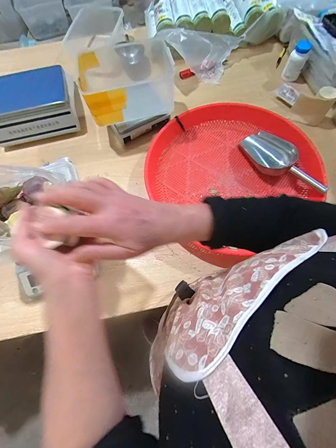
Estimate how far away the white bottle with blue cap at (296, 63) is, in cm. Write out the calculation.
Edges: (307, 40), (286, 81)
Real size ≈ 16.7 cm
Apparent size = √((307 − 286)² + (81 − 40)²) = 46 px
Focal length ≈ 220 px
Depth = focal length × real size / apparent size = 220 × 16.7 / 46 = 79.9 cm
